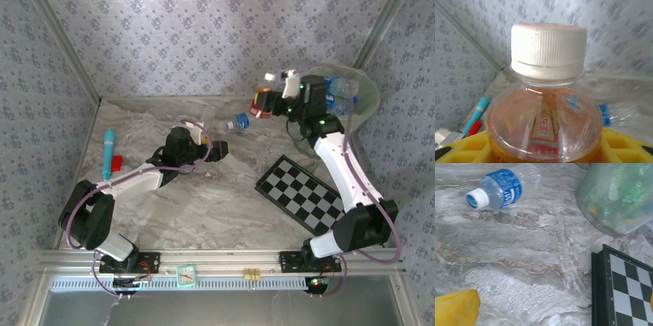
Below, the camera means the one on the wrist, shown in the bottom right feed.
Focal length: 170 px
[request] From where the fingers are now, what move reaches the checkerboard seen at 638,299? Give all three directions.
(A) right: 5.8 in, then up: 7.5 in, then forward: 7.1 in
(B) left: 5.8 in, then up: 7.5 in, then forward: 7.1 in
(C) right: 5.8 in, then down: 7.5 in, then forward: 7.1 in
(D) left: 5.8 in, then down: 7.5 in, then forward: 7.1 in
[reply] C
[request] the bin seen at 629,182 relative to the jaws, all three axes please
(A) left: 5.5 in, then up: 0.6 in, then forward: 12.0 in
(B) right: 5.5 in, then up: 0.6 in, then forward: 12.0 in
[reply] B
